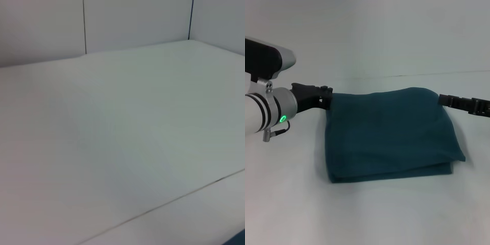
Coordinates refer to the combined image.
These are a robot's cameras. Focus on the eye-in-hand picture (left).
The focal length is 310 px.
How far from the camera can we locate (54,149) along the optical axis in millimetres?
457

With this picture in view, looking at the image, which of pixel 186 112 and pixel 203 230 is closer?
pixel 203 230

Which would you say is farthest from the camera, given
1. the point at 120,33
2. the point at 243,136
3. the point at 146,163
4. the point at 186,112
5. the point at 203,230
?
the point at 120,33

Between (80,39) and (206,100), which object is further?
(80,39)

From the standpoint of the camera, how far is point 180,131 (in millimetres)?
508

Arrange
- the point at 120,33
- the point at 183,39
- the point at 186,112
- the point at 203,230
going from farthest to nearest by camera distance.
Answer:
the point at 183,39 → the point at 120,33 → the point at 186,112 → the point at 203,230

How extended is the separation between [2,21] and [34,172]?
1.594 feet

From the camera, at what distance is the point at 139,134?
0.499 meters

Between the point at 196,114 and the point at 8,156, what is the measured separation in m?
0.322

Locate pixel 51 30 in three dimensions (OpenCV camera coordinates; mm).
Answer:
(-182, -236, 812)

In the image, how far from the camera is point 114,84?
2.264ft

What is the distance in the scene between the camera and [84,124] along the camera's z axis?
0.525m

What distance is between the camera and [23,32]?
0.782 m

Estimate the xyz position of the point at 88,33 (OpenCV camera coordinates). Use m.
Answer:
(-0.093, -0.246, 0.863)

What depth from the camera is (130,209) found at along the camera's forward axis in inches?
13.78

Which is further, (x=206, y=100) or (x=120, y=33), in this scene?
(x=120, y=33)

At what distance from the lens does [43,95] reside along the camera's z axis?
0.630 meters

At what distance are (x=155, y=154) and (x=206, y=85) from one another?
309 millimetres

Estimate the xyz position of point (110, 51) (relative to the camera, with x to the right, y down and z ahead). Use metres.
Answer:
(-0.035, -0.207, 0.909)

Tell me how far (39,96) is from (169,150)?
302 mm

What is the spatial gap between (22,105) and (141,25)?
1.638 ft

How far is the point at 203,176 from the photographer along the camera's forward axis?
40.4 cm

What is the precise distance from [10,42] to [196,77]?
1.504 feet
